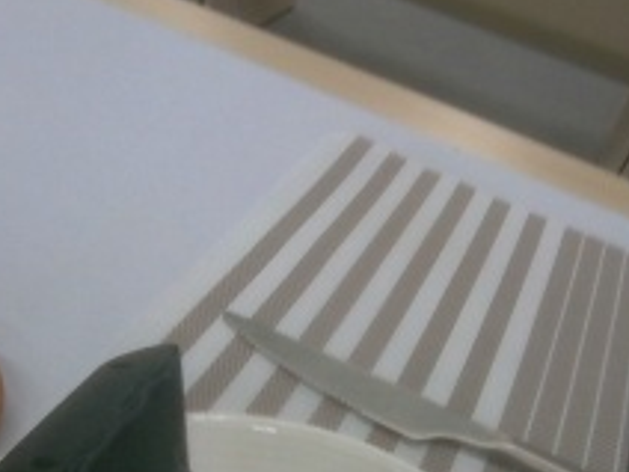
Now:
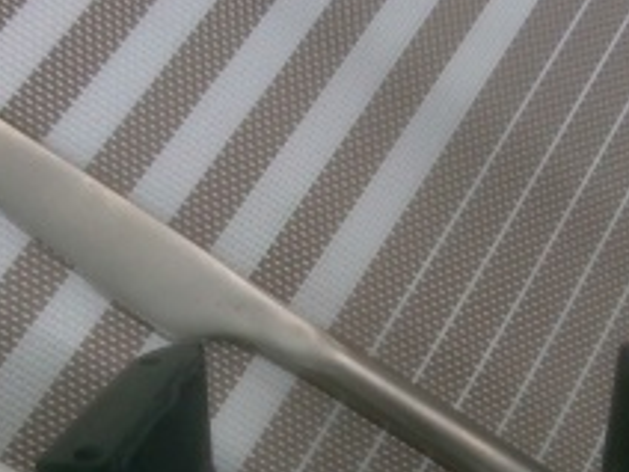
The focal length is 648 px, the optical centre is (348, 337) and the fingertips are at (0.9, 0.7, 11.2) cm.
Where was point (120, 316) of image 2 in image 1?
[380, 431]
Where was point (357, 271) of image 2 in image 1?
[502, 404]
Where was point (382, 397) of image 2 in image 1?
[541, 466]
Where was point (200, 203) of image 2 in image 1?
[407, 378]
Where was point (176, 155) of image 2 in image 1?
[390, 356]
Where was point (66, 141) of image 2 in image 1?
[333, 352]
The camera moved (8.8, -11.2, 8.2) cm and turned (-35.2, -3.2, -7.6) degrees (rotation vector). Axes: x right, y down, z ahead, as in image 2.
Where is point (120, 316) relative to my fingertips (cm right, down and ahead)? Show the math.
Match in image 1: (380, 431)
Lens distortion: small
Without the rotation = (380, 431) rotated by (35.2, 3.2, 7.6) degrees = (438, 15)
Shift in x = 438 - 120 = 318 px
Pixels from centre = 438 - 348 = 90 px
Depth = (focal length × move right - pixels from centre × move ahead) / shift = (648 × 8.8 - 90 × 8.2) / 318 = (5702.4 - 738) / 318 = 4964.4 / 318 = 15.6 cm
Right of the camera = (x - centre x) × depth / focal length = (120 - 348) × 15.6 / 648 = -5.5 cm
Down from the camera = (y - centre y) × depth / focal length = (316 - 337) × 15.6 / 648 = -0.5 cm
Offset = (right, down, depth) - fingertips = (-5.5, -0.5, 15.6) - (0.9, 0.7, 11.2) = (-6.4, -1.2, 4.4) cm
Between the fingers? no
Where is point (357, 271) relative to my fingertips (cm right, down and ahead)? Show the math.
Match in image 1: (502, 404)
Lens distortion: small
Without the rotation = (502, 404) rotated by (35.2, 3.2, 7.6) degrees = (582, 0)
Shift in y = 0 - 271 = -271 px
Pixels from centre = 0 - 337 = -337 px
Depth = (focal length × move down - pixels from centre × move ahead) / shift = (648 × (-11.2) - (-337) × 8.2) / (-271) = (-7257.6 - (-2763.4)) / (-271) = -4494.2 / (-271) = 16.6 cm
Right of the camera = (x - centre x) × depth / focal length = (357 - 348) × 16.6 / 648 = 0.2 cm
Down from the camera = (y - centre y) × depth / focal length = (271 - 337) × 16.6 / 648 = -1.7 cm
Offset = (right, down, depth) - fingertips = (0.2, -1.7, 16.6) - (0.9, 0.7, 11.2) = (-0.7, -2.4, 5.4) cm
Between the fingers? no
